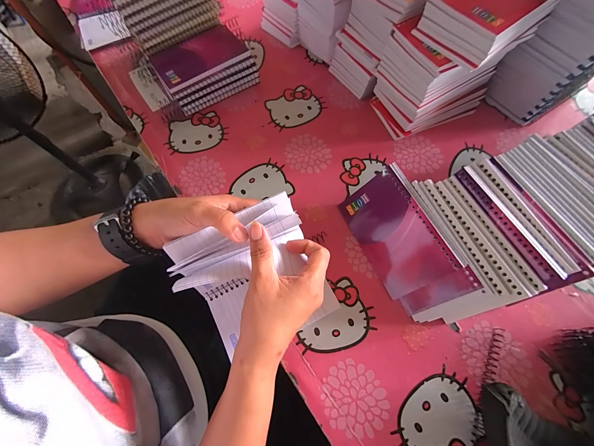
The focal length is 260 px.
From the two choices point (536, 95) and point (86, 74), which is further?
point (86, 74)

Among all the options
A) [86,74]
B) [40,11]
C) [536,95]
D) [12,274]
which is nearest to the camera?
[12,274]

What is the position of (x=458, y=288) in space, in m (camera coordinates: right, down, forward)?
(0.159, 0.064, 0.256)

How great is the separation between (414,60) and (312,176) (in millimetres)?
176

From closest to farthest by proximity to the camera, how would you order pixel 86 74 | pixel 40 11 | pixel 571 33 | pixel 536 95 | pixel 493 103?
1. pixel 571 33
2. pixel 536 95
3. pixel 493 103
4. pixel 40 11
5. pixel 86 74

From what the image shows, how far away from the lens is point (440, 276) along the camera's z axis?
0.264m

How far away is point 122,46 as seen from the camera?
46.4 cm

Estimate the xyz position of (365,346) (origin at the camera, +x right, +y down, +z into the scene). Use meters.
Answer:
(0.073, 0.132, 0.277)

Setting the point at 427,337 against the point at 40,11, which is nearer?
the point at 427,337

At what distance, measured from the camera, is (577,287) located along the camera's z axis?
0.290 meters

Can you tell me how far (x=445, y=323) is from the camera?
280mm

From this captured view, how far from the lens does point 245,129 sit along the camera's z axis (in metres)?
0.390

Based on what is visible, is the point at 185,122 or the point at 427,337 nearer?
the point at 427,337

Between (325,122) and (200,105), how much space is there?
0.193 m

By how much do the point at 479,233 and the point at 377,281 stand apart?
11.2 cm

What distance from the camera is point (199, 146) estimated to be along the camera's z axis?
384 millimetres

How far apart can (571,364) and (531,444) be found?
0.303 ft

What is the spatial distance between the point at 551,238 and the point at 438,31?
23.5 cm

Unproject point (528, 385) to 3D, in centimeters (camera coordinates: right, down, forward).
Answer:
(22.8, 16.0, 25.8)

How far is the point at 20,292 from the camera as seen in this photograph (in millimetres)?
259

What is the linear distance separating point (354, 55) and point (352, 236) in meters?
0.257

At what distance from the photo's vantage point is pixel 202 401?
32.7cm

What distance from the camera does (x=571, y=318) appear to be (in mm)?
279
